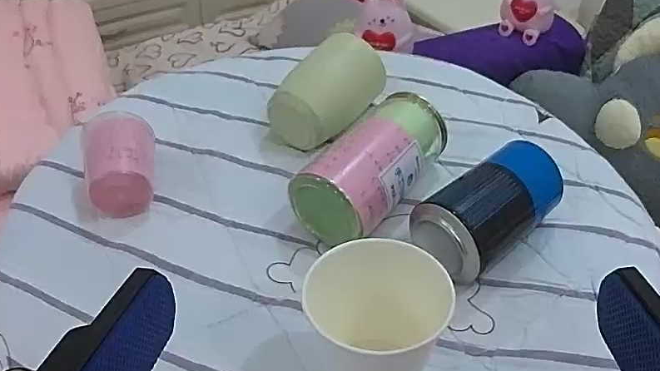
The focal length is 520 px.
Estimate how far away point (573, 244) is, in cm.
37.8
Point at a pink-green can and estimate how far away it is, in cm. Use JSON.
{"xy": [359, 180], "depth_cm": 35.2}
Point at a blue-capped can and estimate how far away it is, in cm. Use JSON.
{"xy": [469, 225], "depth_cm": 32.1}
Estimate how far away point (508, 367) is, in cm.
29.0
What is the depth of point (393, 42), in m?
0.851
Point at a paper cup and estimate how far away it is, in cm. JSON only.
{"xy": [377, 299], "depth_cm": 27.7}
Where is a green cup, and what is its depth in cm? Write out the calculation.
Pixel: (331, 90)
Endpoints: (280, 139), (371, 47)
Size in the image = sqrt((371 - 280)^2 + (139 - 47)^2) = 129 px
Physical size ≈ 12.2 cm
Distance from the camera = focal length * physical size / size in the image = 520 * 12.2 / 129 = 49.2 cm
